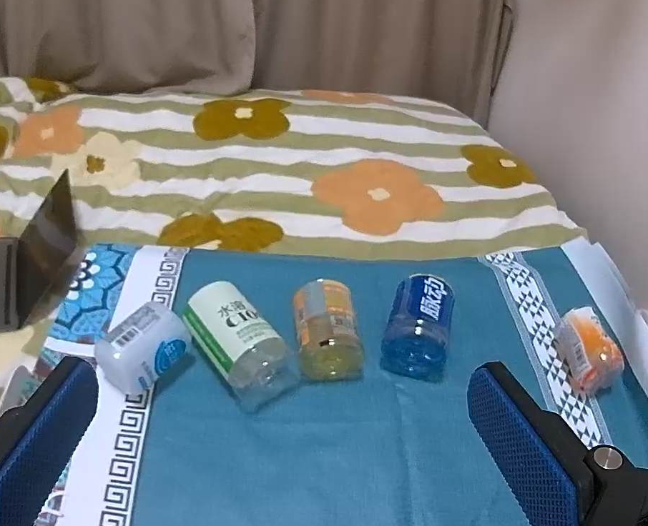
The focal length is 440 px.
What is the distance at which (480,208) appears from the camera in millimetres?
968

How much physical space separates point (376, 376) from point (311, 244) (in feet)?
1.49

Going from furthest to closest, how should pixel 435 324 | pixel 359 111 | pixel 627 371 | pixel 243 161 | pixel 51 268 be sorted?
pixel 359 111, pixel 243 161, pixel 51 268, pixel 627 371, pixel 435 324

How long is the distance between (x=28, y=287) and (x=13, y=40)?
1043mm

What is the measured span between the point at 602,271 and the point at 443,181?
56.8 centimetres

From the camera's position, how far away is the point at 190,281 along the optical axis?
484mm

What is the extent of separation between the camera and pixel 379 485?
0.34 meters

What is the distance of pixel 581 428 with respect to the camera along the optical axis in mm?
383

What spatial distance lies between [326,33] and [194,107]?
55.3 cm

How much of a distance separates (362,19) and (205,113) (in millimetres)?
649

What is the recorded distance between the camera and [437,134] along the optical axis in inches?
48.74

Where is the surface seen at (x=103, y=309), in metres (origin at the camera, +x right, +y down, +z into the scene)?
(-0.238, 0.053, 0.436)

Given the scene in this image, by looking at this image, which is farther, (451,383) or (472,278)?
(472,278)

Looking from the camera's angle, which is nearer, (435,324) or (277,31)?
(435,324)

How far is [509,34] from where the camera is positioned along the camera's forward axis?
1316 millimetres

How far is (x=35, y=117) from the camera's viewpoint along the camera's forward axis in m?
1.10

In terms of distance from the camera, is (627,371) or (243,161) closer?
(627,371)

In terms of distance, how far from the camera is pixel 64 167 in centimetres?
94.1

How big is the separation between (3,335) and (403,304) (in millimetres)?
635

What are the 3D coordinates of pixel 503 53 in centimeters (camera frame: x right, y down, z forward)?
(66.5, -74.0, 137.5)

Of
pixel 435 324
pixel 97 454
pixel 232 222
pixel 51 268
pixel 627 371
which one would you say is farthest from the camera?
pixel 232 222

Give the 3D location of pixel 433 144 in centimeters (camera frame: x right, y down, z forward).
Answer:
(31.0, -32.8, 118.4)

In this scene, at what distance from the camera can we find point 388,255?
83.9 centimetres
